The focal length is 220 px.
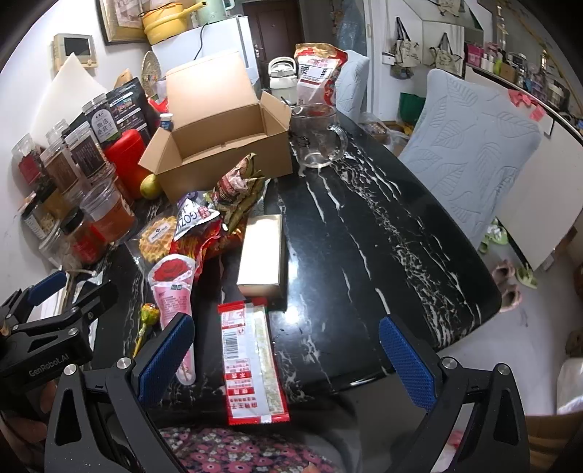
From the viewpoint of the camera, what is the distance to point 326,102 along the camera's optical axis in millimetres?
446

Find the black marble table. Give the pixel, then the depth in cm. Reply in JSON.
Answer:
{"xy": [364, 237], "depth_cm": 29.2}

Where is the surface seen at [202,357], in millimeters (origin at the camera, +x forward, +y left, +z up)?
(216, 94, -122)

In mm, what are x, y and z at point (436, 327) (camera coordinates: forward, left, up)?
(201, -168, -90)

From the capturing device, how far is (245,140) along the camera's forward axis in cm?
51.6

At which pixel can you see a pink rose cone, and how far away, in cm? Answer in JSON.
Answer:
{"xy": [173, 291], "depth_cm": 23.9}

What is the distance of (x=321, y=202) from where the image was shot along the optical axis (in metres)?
0.343

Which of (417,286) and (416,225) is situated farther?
(416,225)

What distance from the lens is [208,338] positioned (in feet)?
0.756

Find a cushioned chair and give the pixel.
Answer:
(470,146)

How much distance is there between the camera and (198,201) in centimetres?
30.9

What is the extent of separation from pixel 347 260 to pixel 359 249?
2.5 centimetres

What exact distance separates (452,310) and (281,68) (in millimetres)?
811

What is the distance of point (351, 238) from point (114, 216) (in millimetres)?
400

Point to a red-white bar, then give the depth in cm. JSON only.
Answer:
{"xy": [251, 360], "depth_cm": 20.2}

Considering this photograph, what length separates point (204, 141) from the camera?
0.507 meters

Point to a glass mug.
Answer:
[317,135]

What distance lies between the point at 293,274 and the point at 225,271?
9.0cm

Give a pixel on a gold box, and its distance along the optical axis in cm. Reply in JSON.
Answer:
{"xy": [262, 251], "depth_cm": 24.9}

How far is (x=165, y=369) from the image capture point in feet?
0.241

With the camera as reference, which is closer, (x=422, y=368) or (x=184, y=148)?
(x=422, y=368)

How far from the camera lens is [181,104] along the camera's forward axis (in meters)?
0.452

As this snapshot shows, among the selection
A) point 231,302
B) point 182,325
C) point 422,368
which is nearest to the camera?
point 422,368
